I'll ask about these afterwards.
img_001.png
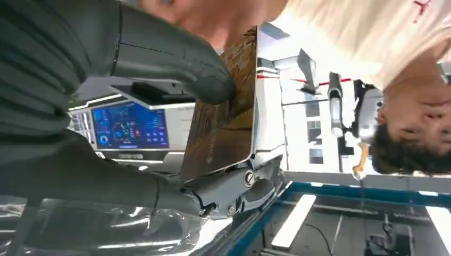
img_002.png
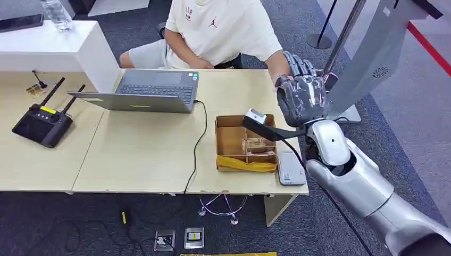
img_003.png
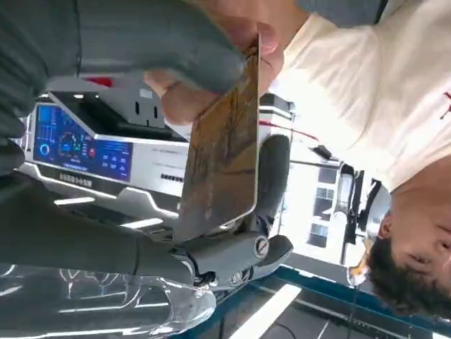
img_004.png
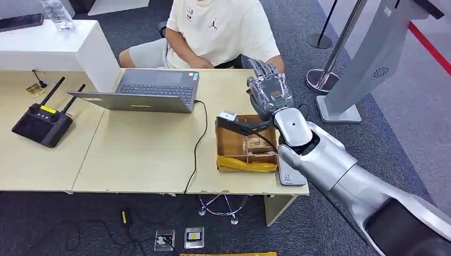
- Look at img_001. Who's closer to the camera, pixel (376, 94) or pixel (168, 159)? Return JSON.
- {"answer": "pixel (376, 94)"}
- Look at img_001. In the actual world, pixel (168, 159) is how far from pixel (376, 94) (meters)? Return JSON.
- {"answer_m": 6.12}
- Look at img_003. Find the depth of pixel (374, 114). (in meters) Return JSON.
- {"answer_m": 0.56}
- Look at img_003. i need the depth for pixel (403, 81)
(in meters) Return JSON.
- {"answer_m": 0.53}
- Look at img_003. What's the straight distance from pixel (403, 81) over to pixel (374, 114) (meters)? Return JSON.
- {"answer_m": 0.07}
